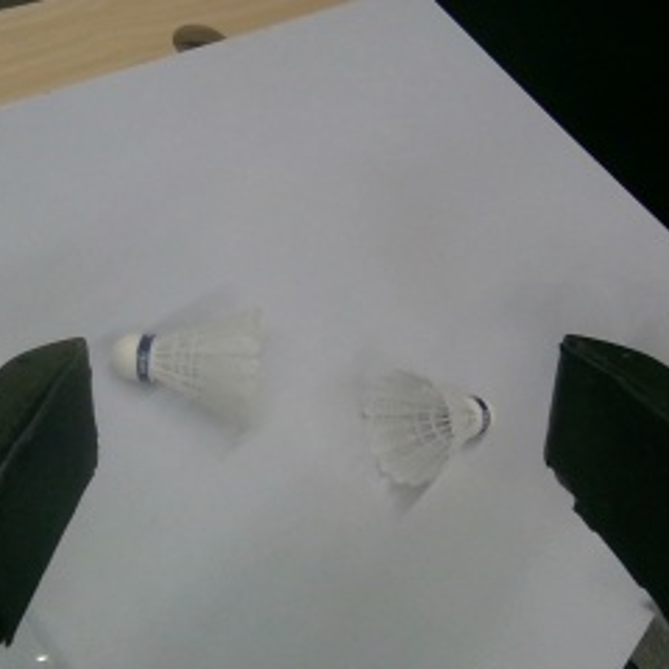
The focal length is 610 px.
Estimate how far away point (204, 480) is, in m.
0.32
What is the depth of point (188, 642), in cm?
28.7
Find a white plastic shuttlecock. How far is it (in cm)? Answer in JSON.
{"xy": [425, 416], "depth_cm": 37.4}
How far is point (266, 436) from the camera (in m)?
0.34
